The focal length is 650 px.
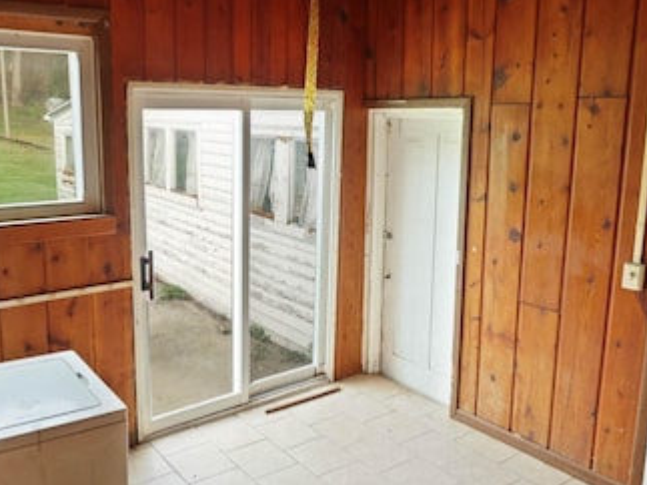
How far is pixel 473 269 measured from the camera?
3.98 m

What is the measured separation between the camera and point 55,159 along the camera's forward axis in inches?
124

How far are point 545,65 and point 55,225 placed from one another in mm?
2603

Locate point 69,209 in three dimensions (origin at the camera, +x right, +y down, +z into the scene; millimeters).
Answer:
(-1308, -169, 3190)

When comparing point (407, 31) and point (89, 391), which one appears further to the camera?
point (407, 31)

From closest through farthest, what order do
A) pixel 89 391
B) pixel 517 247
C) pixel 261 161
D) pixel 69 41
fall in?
pixel 89 391 → pixel 69 41 → pixel 517 247 → pixel 261 161

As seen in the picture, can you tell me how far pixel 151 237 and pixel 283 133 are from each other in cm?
223

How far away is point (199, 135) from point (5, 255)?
2709 mm

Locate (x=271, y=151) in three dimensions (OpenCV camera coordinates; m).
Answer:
(-0.44, -0.74, 5.29)

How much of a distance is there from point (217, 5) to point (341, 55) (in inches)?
38.8

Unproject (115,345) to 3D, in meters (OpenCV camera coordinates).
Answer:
(-1.14, 0.56, 3.40)

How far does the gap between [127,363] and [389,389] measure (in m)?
1.91

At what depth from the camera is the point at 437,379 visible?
14.4 feet

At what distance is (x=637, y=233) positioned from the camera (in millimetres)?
3192

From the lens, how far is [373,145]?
14.7 feet

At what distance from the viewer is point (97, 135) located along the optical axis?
3162 millimetres

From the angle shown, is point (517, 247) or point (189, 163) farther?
point (189, 163)

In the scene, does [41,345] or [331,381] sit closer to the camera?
[41,345]

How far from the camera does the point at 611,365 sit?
3.38 metres

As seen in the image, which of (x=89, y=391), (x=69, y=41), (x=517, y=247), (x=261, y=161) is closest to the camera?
(x=89, y=391)

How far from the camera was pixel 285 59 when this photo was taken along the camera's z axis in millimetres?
3895

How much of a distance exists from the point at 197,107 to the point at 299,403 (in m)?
2.01

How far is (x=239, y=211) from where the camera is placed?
398cm
